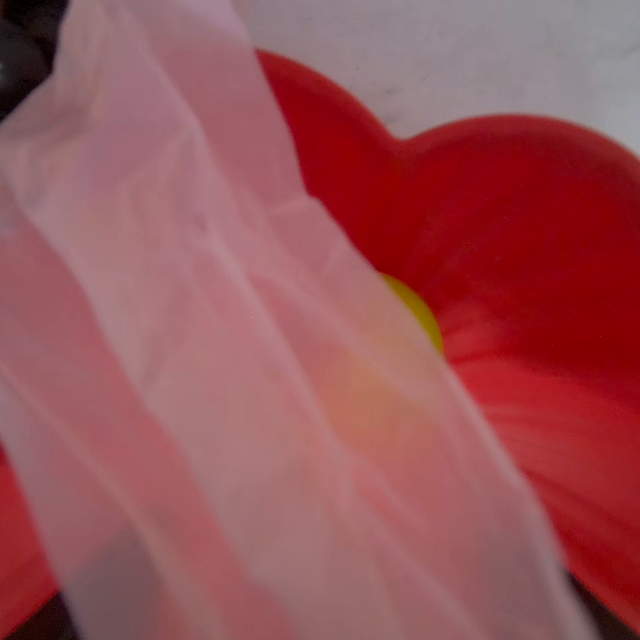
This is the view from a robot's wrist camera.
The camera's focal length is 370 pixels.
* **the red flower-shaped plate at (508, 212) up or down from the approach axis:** up
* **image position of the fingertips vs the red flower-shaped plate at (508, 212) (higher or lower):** lower
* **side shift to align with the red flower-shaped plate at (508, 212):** 5.0cm to the right
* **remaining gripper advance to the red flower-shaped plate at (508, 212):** 3.4cm
